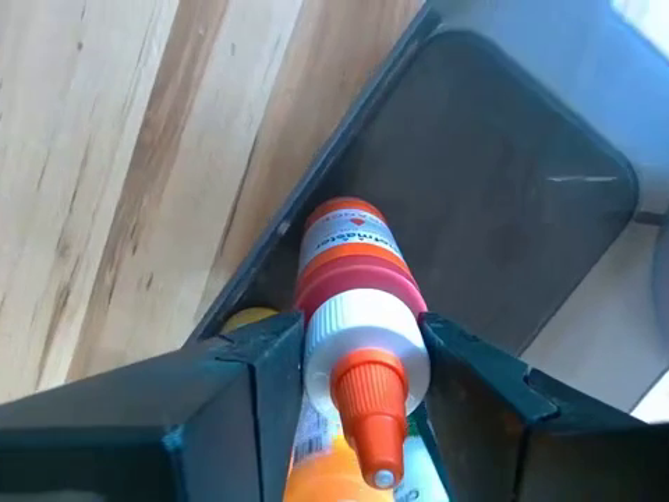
Operator: Estimate how far pixel <154, 152> lies from pixel <272, 240> in the physical scene. (Unit: m)
Robot: 0.059 m
Operator: Measure pixel <503, 201> to pixel <36, 328>, straight line. (Unit: m)
Robot: 0.207 m
Operator: For this image, determine the depth of pixel <551, 134>. (Unit: m)
Robot: 0.194 m
Operator: Judging from the image, how far is pixel <205, 42> from pixel <551, 134>? (Unit: m)
Robot: 0.146 m
Operator: Say the depth of pixel <272, 240>. (Unit: m)
Robot: 0.191 m
Operator: distance from camera to pixel <154, 152>? (Unit: m)
Robot: 0.180 m
